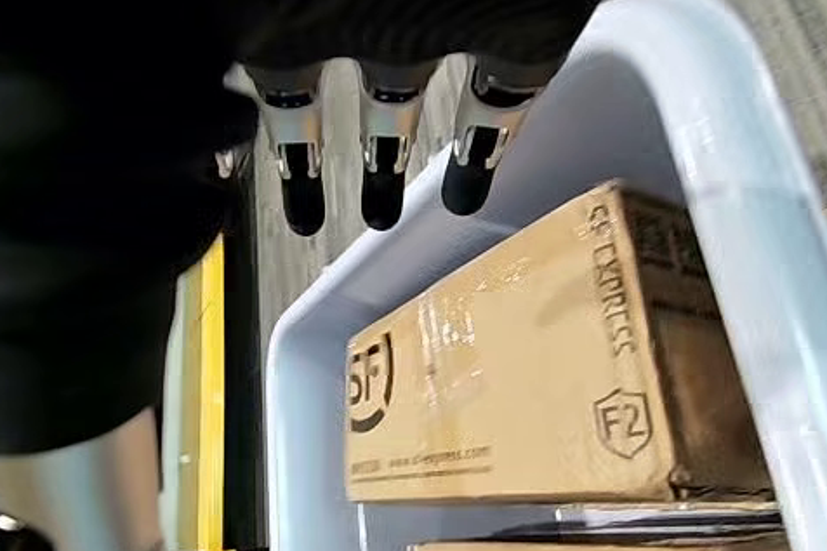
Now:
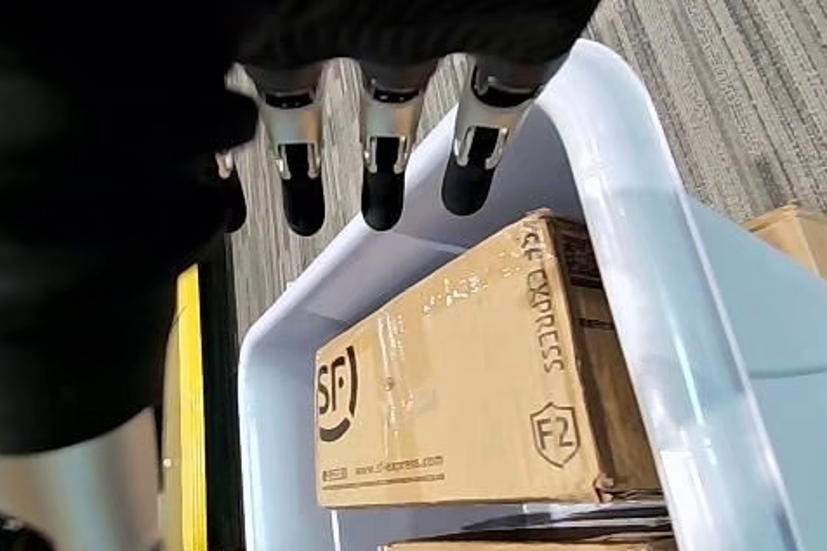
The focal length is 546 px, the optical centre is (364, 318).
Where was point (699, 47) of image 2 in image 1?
hidden
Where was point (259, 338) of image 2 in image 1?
[291, 325]
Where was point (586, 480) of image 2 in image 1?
[659, 473]
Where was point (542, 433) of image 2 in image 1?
[608, 422]
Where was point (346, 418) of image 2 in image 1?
[380, 408]
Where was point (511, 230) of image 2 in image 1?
[575, 204]
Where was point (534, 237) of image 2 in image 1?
[602, 210]
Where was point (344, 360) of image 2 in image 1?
[379, 348]
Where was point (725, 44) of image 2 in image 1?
[782, 38]
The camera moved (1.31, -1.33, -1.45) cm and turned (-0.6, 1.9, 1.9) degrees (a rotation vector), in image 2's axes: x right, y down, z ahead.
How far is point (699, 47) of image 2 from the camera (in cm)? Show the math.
Match in image 1: hidden, so can't triangulate
Estimated depth ≈ 55.7 cm
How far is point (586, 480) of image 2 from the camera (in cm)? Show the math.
Match in image 1: (659, 473)
Lens distortion: small
Corrected for the turn = (659, 473) rotated by (0.6, -1.9, -1.9) degrees = (640, 455)
Shift in x = 640 − 586 = 54 px
Pixels from centre = 640 − 364 = 276 px
Depth = (focal length × move right − pixels from centre × move ahead) / shift = (546 × 1.31 − 276 × (-1.45)) / 54 = (715.26 − (-400.2)) / 54 = 1115.46 / 54 = 20.7 cm
